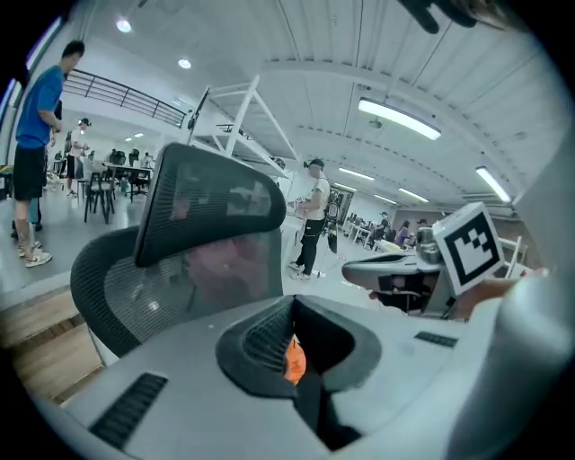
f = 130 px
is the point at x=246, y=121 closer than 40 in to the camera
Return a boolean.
False
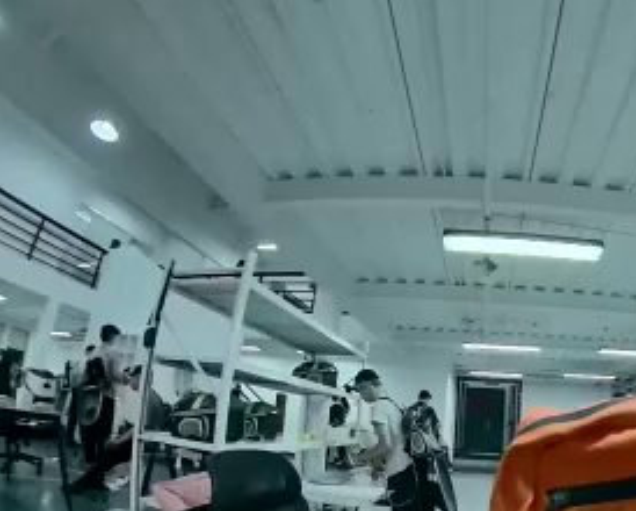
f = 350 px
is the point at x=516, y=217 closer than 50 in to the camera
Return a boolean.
False
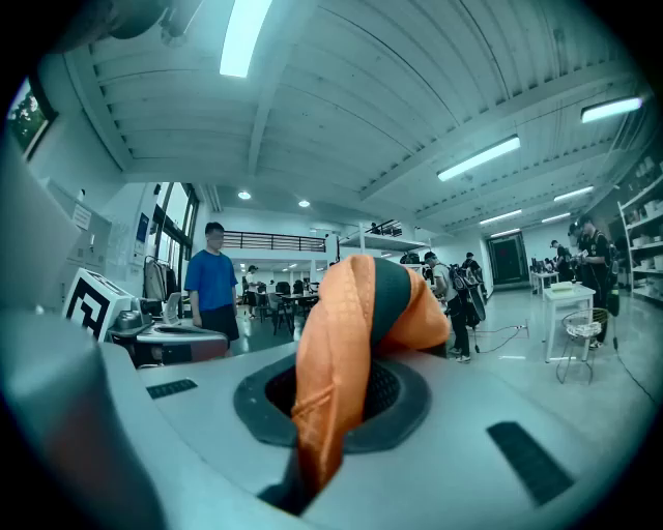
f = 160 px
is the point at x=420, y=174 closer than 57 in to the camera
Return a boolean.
False
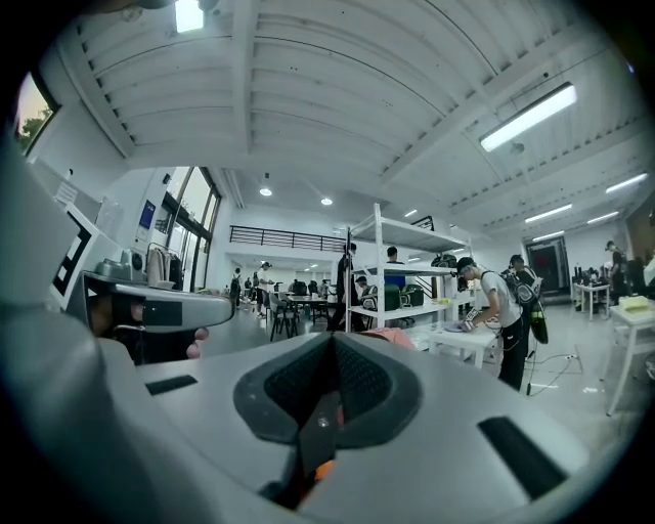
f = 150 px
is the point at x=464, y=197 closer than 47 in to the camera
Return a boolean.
False
